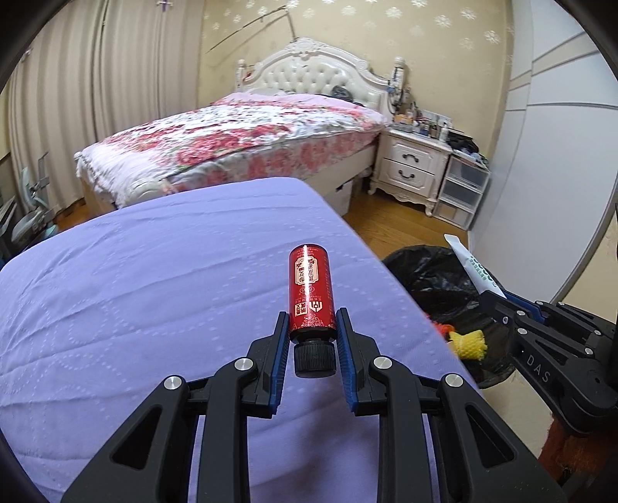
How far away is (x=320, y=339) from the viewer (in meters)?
0.11

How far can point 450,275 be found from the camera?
0.39 metres

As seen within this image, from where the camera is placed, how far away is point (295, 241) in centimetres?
25.9

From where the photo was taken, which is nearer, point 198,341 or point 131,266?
point 198,341

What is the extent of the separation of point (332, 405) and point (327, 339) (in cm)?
6.3

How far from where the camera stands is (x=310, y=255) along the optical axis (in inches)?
5.13

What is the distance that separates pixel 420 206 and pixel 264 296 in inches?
74.55

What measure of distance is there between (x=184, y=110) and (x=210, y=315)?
10.532 ft

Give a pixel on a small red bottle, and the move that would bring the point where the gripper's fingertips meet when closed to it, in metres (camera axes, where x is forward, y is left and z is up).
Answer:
(311, 290), offset (-0.014, 0.000, 0.020)

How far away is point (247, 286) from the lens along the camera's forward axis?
20.8 centimetres

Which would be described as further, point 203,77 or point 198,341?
point 203,77

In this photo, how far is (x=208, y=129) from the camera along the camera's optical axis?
76.1 centimetres

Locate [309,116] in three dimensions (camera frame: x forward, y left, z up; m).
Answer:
(1.085, 0.017, 0.752)

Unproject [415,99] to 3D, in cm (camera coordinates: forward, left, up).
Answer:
(153.2, -87.6, 135.8)

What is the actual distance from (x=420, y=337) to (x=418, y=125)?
1.93 m

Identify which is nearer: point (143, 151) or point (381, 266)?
point (381, 266)

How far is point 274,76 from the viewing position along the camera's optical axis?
6.291 feet

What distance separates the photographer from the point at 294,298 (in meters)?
0.12

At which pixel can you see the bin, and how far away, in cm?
[429, 271], 39.5 cm

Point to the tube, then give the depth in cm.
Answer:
(473, 267), 16.9 cm
